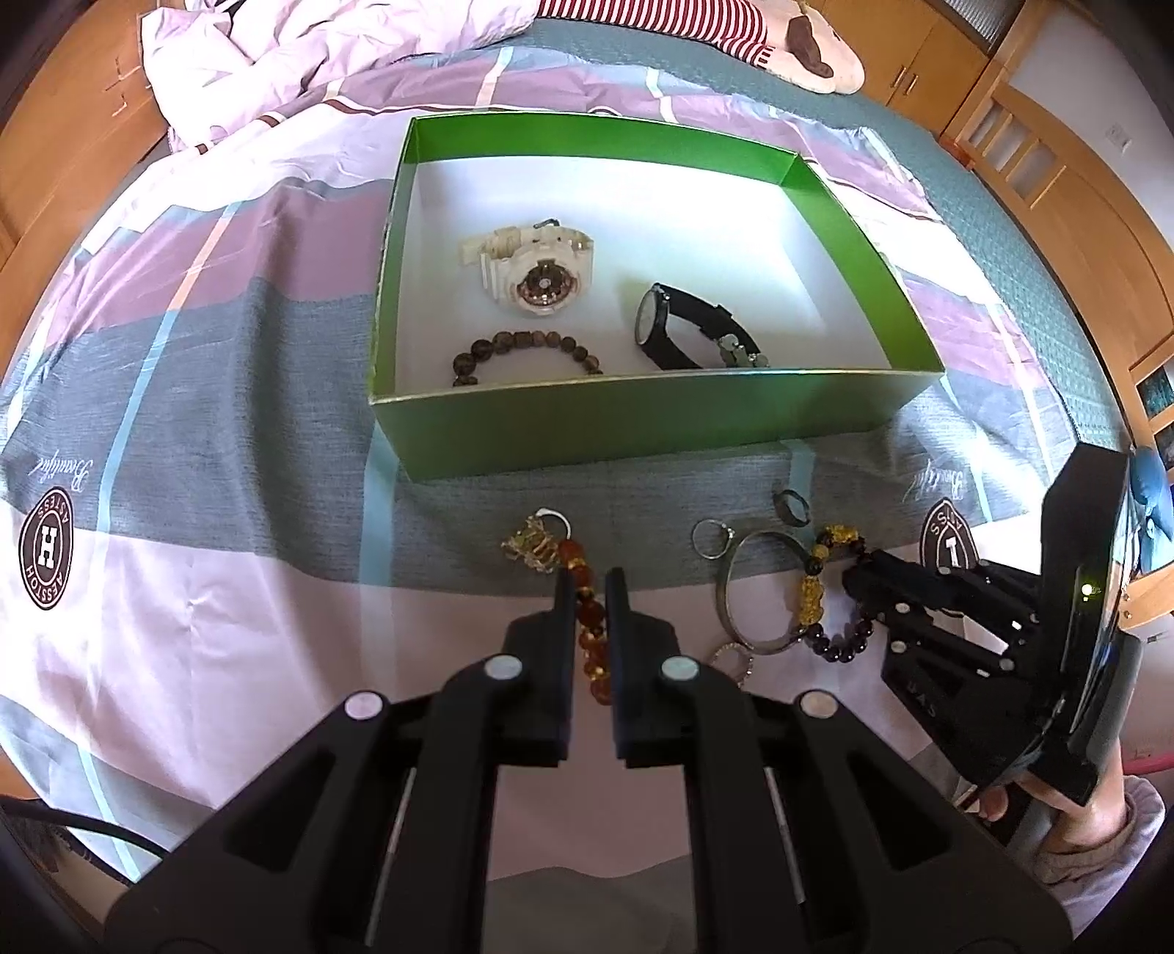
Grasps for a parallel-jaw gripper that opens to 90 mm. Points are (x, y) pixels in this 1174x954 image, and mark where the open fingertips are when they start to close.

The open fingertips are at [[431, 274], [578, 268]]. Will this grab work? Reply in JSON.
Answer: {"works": false, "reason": "finger_hits_object"}

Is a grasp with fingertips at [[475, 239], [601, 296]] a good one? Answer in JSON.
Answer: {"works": false, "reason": "slips"}

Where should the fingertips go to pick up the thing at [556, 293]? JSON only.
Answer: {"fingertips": [[507, 225], [556, 325]]}

